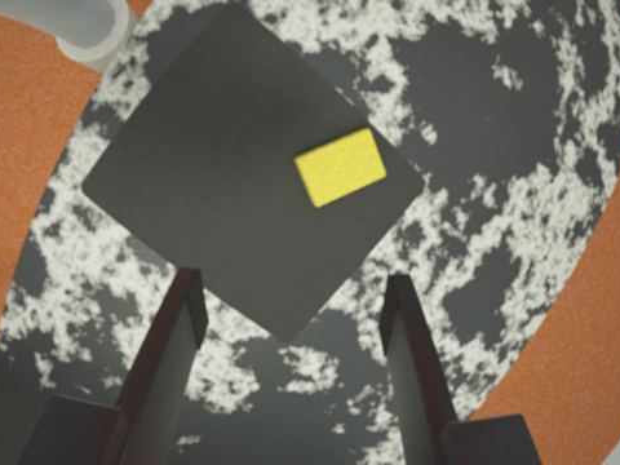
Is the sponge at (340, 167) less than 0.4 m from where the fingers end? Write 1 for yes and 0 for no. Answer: 1
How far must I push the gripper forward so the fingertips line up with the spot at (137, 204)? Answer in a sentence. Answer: Moving straight along its axis, the tool tip reaches the level of the spot at (137, 204) after 0.265 m.
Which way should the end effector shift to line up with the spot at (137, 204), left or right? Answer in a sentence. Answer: For alignment with the spot at (137, 204), the direction of travel is left.
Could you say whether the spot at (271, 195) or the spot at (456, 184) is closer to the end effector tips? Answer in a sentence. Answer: Among the spot at (271, 195) and the spot at (456, 184), the end effector's fingertips are closer to the spot at (271, 195).
